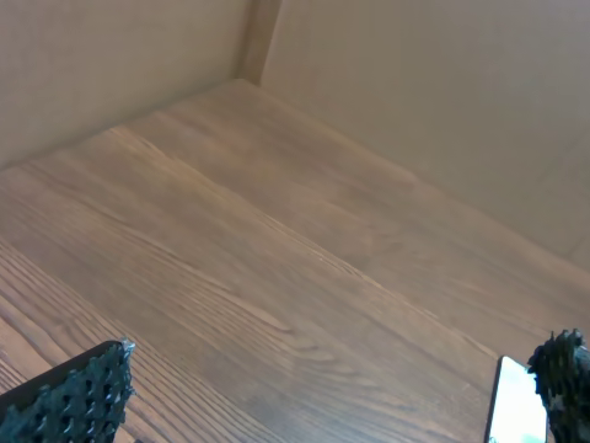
Is the brown cardboard wall seen at column 482, row 99 in excess of 32 centimeters from the lens? Write 1 for yes and 0 for no. 1
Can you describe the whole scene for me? A brown wood-grain surface fills most of the view, with plain tan walls meeting at a corner behind it. Dark, textured gripper fingers show at the lower left and lower right edges. A flat, pale object with a dark edge sits near the right-hand finger.
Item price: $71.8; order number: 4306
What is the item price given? $71.8
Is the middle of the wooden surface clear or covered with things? The middle of the wooden surface is clear.
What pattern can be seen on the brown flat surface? Wood grain lines
